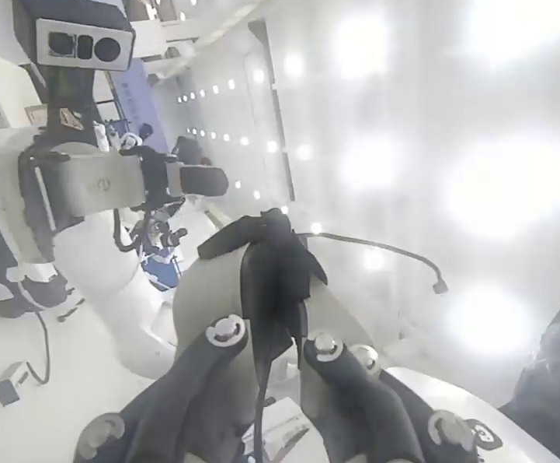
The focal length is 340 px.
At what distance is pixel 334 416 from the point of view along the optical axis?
0.265 feet

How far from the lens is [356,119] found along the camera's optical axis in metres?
5.362

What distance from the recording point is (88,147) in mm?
274

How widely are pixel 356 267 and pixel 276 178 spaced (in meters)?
2.364

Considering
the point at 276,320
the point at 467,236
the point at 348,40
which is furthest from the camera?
the point at 348,40

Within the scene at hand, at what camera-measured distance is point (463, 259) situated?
449.8 centimetres

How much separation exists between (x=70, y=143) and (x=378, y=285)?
18.216ft

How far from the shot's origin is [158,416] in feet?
0.225

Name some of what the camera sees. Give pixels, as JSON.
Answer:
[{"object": "thin black zip tie", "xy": [384, 247]}]

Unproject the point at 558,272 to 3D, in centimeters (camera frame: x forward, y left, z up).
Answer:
(379.8, -310.7, -48.0)

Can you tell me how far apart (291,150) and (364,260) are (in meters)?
2.405

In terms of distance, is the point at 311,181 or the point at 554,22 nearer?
the point at 554,22

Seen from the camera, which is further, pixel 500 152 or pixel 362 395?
pixel 500 152

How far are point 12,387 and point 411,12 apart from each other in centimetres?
548.7

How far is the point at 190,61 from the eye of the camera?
738.8cm

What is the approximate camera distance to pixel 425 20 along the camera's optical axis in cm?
446.5

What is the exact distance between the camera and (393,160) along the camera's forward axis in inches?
197.99

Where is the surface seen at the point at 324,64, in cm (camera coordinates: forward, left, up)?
(562.0, -70.0, 256.5)
